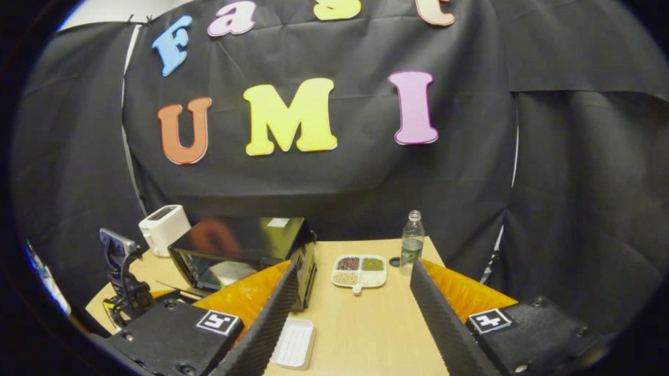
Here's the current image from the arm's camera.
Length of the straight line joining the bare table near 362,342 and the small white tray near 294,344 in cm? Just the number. 14.2
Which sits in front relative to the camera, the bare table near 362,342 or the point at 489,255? bare table near 362,342
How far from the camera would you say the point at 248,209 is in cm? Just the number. 86.9
